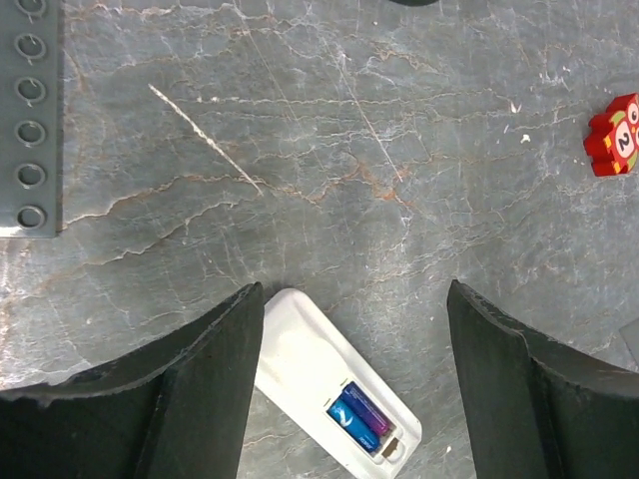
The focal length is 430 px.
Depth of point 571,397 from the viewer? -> Maybe 6.0 cm.
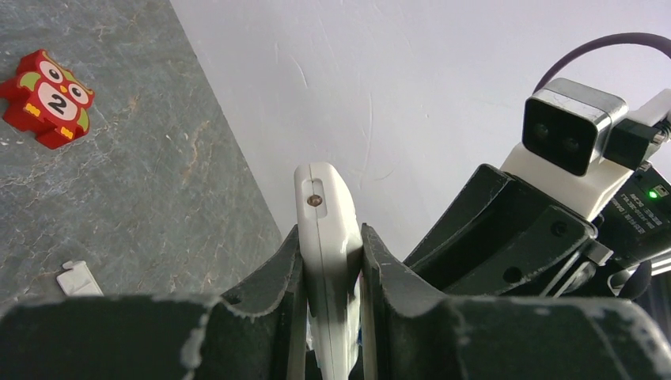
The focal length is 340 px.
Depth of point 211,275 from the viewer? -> Maybe 40.5 cm.
